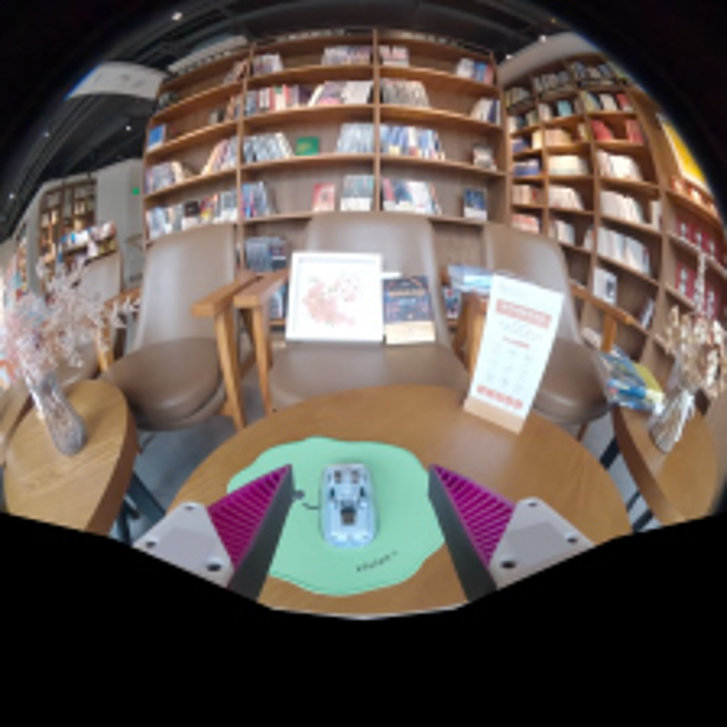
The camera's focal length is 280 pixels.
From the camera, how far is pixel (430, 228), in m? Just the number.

0.914

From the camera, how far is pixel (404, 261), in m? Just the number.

0.932

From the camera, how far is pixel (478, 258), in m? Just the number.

2.016

